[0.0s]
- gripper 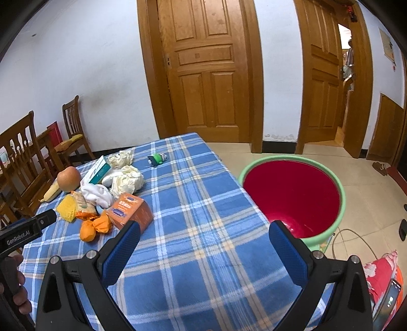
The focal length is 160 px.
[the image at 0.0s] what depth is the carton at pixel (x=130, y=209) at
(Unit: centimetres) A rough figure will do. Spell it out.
nineteen centimetres
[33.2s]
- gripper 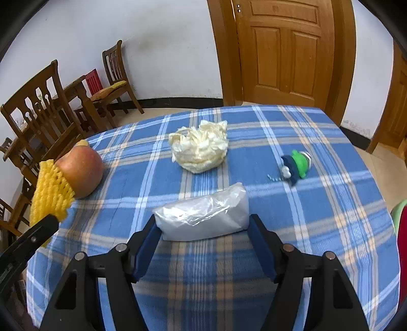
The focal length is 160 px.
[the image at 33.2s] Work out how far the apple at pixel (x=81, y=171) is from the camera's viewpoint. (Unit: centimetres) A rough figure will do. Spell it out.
fourteen centimetres
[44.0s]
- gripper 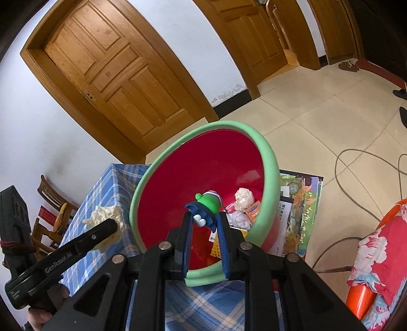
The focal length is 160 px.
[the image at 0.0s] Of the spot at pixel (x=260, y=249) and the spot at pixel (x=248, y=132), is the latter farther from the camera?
yes
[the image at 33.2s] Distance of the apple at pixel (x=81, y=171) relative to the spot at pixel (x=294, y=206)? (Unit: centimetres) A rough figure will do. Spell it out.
twenty-three centimetres
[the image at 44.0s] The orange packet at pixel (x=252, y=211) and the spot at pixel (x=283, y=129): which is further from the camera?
the spot at pixel (x=283, y=129)
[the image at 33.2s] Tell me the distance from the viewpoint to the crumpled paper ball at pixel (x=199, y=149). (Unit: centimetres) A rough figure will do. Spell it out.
thirteen centimetres
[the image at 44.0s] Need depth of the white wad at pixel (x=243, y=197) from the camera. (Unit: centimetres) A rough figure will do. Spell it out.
thirty-seven centimetres
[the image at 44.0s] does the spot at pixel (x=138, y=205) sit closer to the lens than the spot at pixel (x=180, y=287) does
no
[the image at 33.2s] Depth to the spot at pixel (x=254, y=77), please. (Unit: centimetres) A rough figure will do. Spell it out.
one hundred ten centimetres
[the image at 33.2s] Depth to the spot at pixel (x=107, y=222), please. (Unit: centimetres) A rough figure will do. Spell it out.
fourteen centimetres
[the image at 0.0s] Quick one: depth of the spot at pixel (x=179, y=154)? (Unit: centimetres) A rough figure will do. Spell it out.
thirty-nine centimetres
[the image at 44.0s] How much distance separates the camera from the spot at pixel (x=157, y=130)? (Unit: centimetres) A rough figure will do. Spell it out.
one hundred forty-eight centimetres
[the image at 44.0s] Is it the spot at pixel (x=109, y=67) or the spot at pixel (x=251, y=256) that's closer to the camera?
the spot at pixel (x=251, y=256)
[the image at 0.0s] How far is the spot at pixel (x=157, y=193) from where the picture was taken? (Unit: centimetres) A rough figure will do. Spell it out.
twenty-eight centimetres
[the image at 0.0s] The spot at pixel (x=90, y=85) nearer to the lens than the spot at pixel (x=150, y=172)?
no
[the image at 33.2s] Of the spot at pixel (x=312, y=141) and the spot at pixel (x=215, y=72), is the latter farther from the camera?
yes
